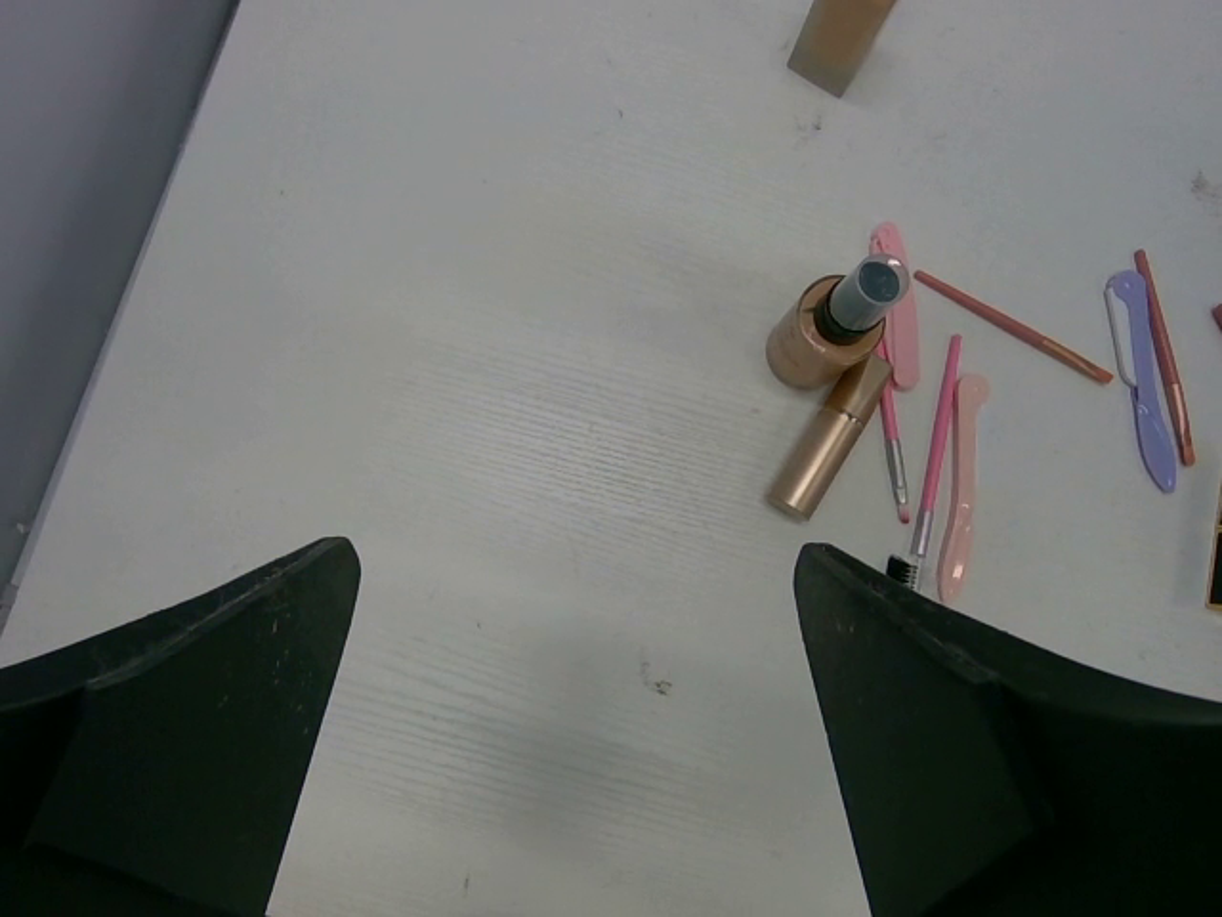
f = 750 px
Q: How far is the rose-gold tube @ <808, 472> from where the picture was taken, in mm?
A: I'd estimate 320 millimeters.
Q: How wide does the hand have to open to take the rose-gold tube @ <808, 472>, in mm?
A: 20 millimeters wide.
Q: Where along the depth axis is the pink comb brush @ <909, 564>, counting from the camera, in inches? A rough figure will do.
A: Looks like 13 inches.
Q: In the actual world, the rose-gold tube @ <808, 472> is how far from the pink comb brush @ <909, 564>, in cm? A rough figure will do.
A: 6 centimeters or so.
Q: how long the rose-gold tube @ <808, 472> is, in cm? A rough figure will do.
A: Probably 8 centimeters.
